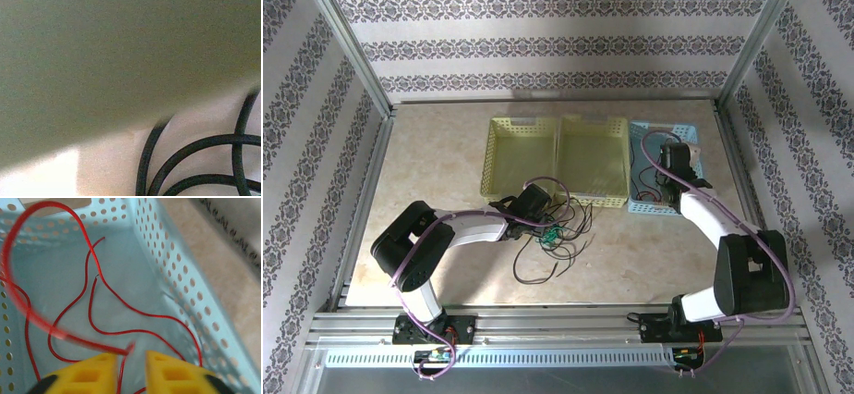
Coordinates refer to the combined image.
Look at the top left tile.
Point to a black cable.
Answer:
(141, 172)

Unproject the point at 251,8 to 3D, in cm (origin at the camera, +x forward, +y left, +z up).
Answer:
(10.0, -4.3, 3.2)

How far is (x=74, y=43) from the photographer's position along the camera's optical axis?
9.7cm

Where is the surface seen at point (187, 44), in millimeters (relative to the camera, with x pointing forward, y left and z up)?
(98, -19, 18)

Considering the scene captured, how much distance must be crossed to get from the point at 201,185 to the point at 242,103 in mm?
31

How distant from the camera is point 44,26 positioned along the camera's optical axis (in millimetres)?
97

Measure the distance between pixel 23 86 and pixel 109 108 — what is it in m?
0.029

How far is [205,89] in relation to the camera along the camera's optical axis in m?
0.097

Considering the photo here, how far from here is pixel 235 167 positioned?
0.287 ft

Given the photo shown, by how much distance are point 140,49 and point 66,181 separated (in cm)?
5.0

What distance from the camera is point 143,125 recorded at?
0.315ft

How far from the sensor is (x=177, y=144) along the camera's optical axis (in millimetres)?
95

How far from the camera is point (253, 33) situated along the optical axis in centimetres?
9.9

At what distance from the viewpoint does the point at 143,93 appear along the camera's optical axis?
0.097 m

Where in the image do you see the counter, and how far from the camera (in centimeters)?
(100,165), 9.5 centimeters

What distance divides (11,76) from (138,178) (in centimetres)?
5.3
